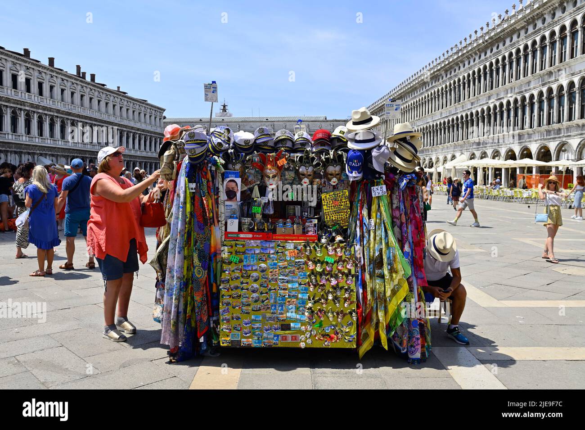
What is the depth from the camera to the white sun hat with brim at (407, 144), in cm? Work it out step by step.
Edges: (387, 140), (417, 155)
Real span parallel to the image plane ≈ 29.1 cm
Apparent span = √((417 - 387)² + (155 - 140)²) = 34 px
Focal length ≈ 440 px
Depth = focal length · real span / apparent span = 440 · 29.1 / 34 = 376.6 cm
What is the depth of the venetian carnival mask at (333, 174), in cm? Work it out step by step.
Edges: (333, 165), (333, 186)
Real span parallel to the image plane ≈ 18.6 cm
Apparent span = 186 - 165 = 21 px
Depth = focal length · real span / apparent span = 440 · 18.6 / 21 = 389.7 cm
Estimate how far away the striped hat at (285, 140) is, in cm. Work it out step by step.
Edges: (284, 129), (284, 150)
Real span parallel to the image plane ≈ 18.8 cm
Apparent span = 150 - 129 = 21 px
Depth = focal length · real span / apparent span = 440 · 18.8 / 21 = 393.9 cm
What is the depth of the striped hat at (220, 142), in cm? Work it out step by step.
Edges: (220, 125), (220, 155)
Real span parallel to the image plane ≈ 25.1 cm
Apparent span = 155 - 125 = 30 px
Depth = focal length · real span / apparent span = 440 · 25.1 / 30 = 368.1 cm
